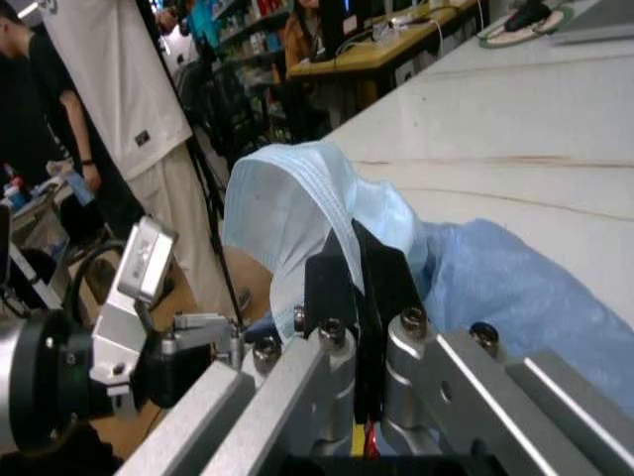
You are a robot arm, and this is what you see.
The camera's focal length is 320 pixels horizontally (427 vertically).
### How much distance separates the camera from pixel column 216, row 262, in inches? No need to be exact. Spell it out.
fifty-seven inches

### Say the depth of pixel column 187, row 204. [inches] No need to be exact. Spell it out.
fifty-two inches

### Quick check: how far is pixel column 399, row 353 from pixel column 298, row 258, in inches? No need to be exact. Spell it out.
four inches

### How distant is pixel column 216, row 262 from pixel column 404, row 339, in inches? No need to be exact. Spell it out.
fifty-seven inches

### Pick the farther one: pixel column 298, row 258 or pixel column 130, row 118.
pixel column 130, row 118

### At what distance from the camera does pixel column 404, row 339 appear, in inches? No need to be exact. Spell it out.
three inches

